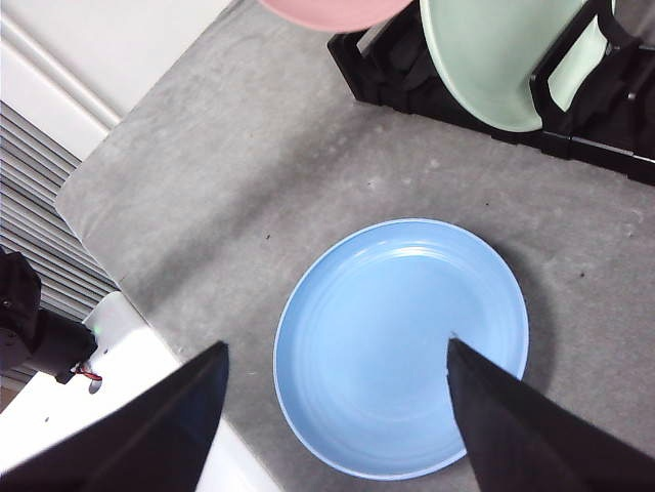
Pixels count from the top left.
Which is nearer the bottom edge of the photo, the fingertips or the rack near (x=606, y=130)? the fingertips
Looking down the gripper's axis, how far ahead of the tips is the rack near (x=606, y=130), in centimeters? 25.9cm
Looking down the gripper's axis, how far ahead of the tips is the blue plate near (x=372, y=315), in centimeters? 22.9cm
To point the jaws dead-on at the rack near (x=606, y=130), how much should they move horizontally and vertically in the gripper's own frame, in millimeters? right by 208mm, up by 25mm
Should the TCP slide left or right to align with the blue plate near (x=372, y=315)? right
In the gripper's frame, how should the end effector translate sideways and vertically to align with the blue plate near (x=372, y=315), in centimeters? right by 3.0cm, down by 12.0cm
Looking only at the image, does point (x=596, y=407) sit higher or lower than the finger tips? lower
